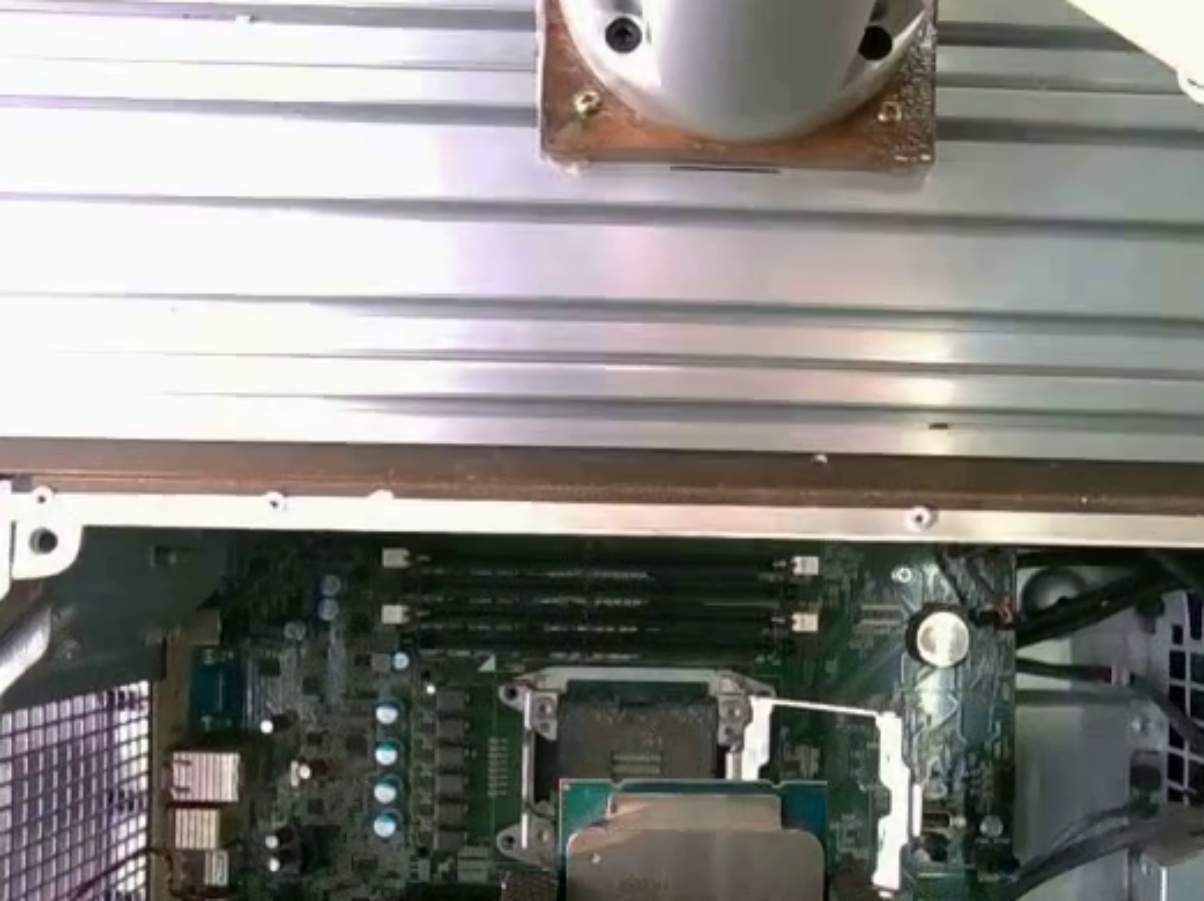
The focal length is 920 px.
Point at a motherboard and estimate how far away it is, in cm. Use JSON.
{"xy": [403, 698], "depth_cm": 34.1}
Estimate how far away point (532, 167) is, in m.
0.371
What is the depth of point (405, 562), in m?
0.328
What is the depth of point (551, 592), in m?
0.343
